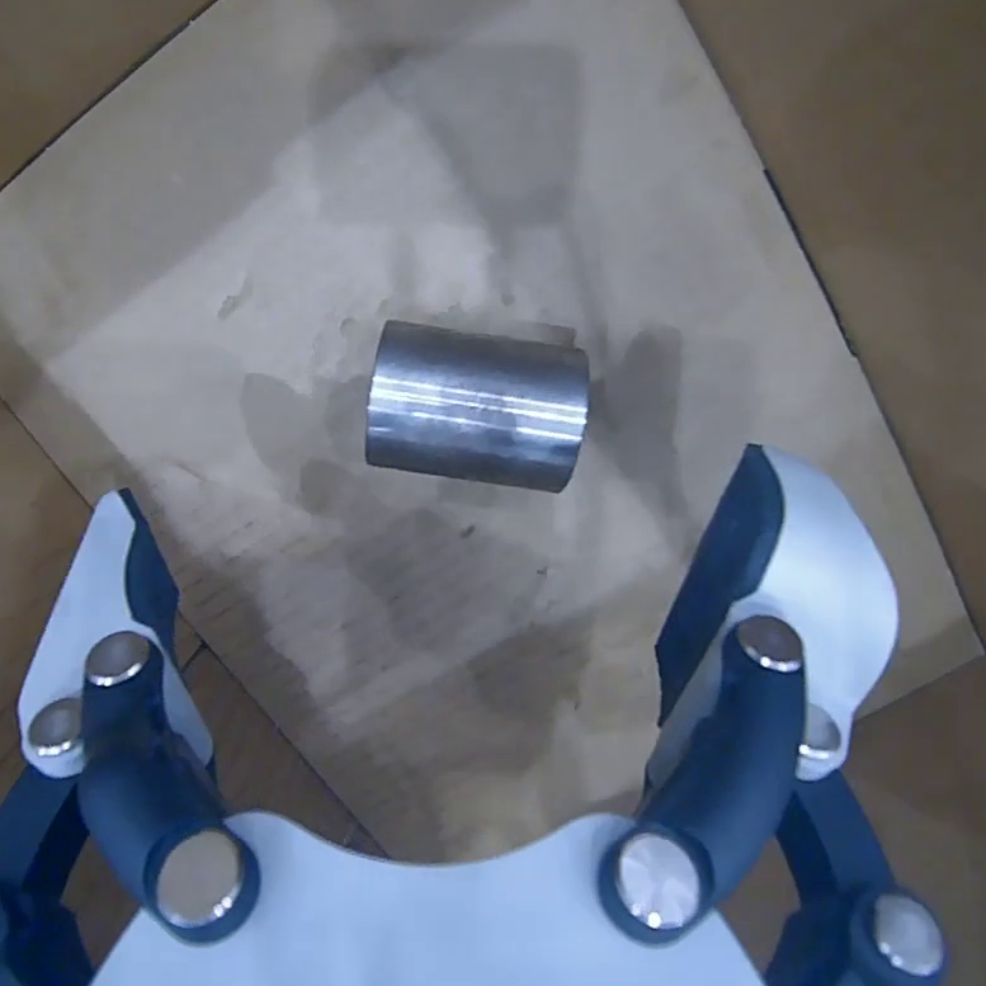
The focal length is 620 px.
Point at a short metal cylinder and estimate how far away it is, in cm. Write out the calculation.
Position in the image: (476, 407)
Endpoints: (370, 389), (588, 421)
Span in pixels = sqrt((588 - 370)**2 + (421 - 389)**2) = 220 px
Physical span ~ 4.7 cm
Distance from the camera = focal length * physical span / span in pixels = 620 * 4.7 / 220 = 13.2 cm
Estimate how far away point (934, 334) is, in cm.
13.3
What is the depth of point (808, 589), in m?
0.079
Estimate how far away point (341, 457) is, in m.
0.183
